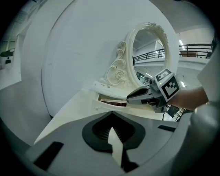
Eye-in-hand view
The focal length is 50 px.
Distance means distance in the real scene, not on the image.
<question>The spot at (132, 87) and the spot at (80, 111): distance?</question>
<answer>About 38.4 centimeters.</answer>
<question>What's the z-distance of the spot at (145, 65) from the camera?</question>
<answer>About 397.8 centimeters.</answer>
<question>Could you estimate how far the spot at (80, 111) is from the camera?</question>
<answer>About 19.5 centimeters.</answer>
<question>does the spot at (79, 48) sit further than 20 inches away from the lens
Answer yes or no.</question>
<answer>No.</answer>
